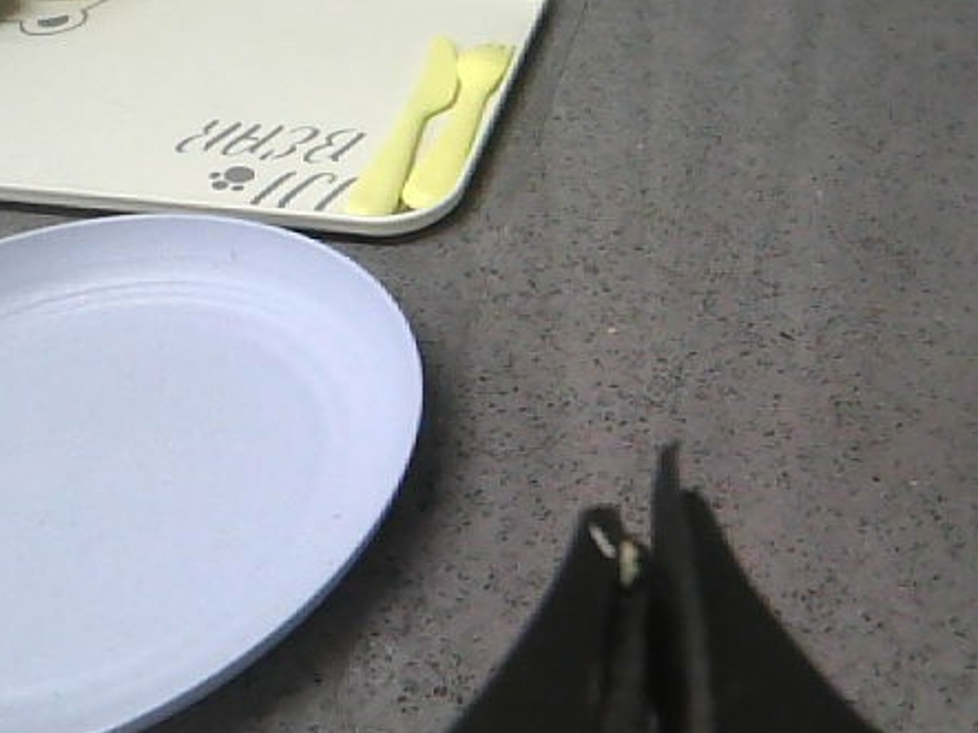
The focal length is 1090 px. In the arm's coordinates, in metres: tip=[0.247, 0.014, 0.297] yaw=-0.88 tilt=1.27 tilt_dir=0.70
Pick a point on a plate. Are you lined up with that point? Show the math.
Plate: pixel (173, 401)
Where the gripper would land if lowered vertically: below the picture
Offset right in the picture ≈ -0.170 m
Offset up in the picture ≈ 0.210 m
Picture right, in the arm's axes = (cos(yaw), sin(yaw)) = (cos(-0.88), sin(-0.88)) = (0.637, -0.771)
Picture up, in the arm's axes = (-sin(yaw), cos(yaw)) = (0.771, 0.637)
Move = offset right × picture right + offset up × picture up = -0.170 × (0.637, -0.771) + 0.210 × (0.771, 0.637) = (0.054, 0.265) m
Goal = tip + move = (0.247, 0.014) + (0.054, 0.265) = (0.301, 0.279) m
Distance to move = √(0.054² + 0.265²) = 0.270 m
Lined up (within 0.02 m)? 0.270 ≥ 0.02, so no
